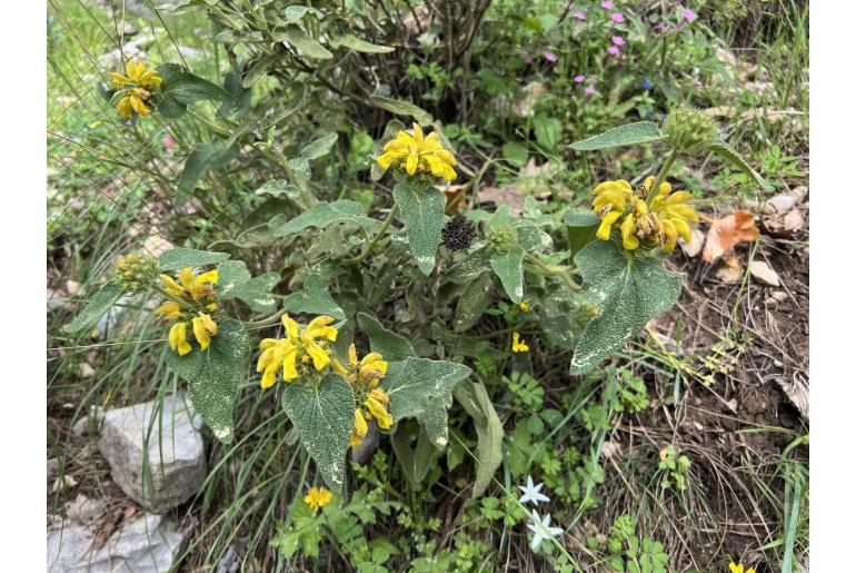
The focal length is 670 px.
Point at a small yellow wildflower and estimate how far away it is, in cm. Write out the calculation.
Pixel: (643, 216)
Edge pixels: (593, 205), (697, 221)
Size in pixels = √((697 − 593)² + (221 − 205)²) = 105 px
Real size ≈ 7.7 cm
Depth = focal length × real size ÷ size in pixels = 670 × 7.7 ÷ 105 = 49.1 cm
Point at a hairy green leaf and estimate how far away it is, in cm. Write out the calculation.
Pixel: (619, 299)
Edge pixels: (583, 373), (639, 257)
Size in pixels = √((639 − 583)² + (373 − 257)²) = 129 px
Real size ≈ 9.2 cm
Depth = focal length × real size ÷ size in pixels = 670 × 9.2 ÷ 129 = 47.8 cm
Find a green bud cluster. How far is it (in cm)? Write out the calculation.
Pixel: (689, 130)
Edge pixels: (664, 124), (715, 137)
Size in pixels = √((715 − 664)² + (137 − 124)²) = 53 px
Real size ≈ 3.6 cm
Depth = focal length × real size ÷ size in pixels = 670 × 3.6 ÷ 53 = 45.5 cm
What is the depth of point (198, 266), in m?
0.498
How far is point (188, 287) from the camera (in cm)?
51.3
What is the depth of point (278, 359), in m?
0.474
